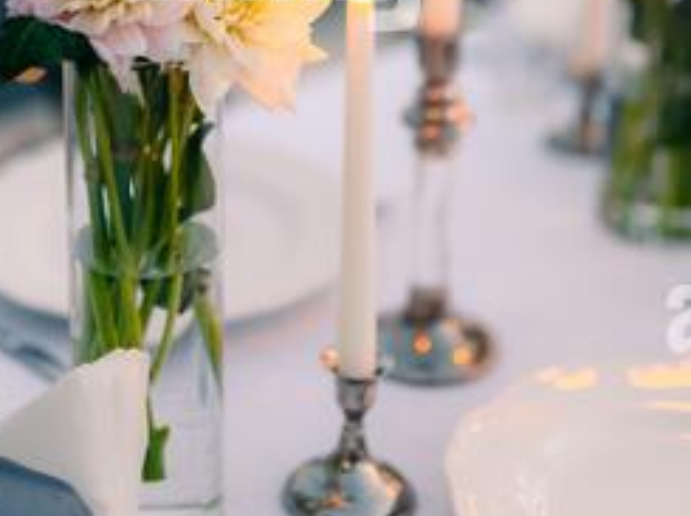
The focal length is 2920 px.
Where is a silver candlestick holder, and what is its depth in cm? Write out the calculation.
Location: (430, 303)
Edge pixels: (432, 382), (438, 38)
Size in pixels = √((438 - 432)² + (382 - 38)²) = 344 px
Real size ≈ 18.1 cm
Distance from the camera = focal length · real size / size in pixels = 2920 · 18.1 / 344 = 153.6 cm
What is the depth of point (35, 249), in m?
1.614
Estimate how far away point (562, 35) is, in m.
1.956
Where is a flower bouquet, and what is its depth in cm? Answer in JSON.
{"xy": [148, 71], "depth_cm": 128.1}
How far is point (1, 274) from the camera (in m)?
1.572
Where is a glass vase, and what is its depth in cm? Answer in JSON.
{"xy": [150, 280], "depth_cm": 131.4}
